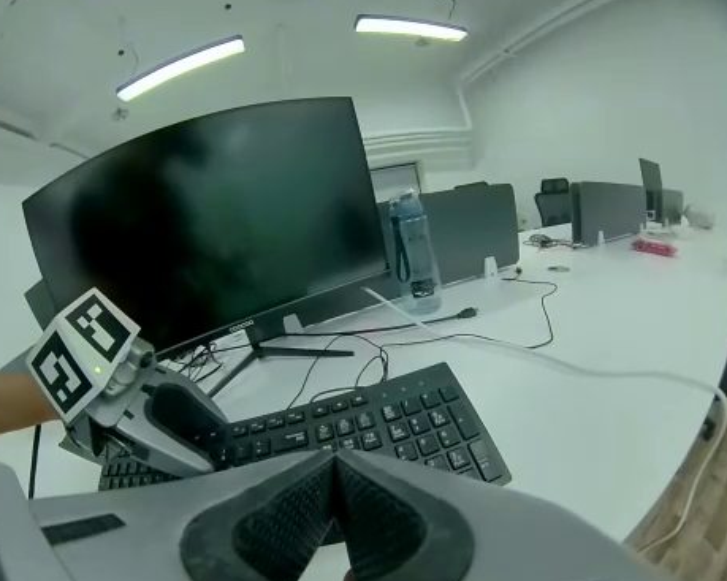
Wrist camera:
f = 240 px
Query: how far away is the spot at (387, 160) from the camera in this shot
(in centimetres)
Result: 356.1
Query: How much is the distance from the spot at (295, 317) to the spot at (200, 406) in centimetres?
Result: 36.6
Query: Measure the straight-line distance from the spot at (512, 174) to the spot at (392, 113). (in centimetres)
Result: 188.9
Query: Any idea how far the spot at (201, 149) is from the spot at (347, 320) in centimetres?
Result: 45.4
Query: hey which is further back, the spot at (392, 113) or the spot at (295, 317)
Result: spot at (392, 113)
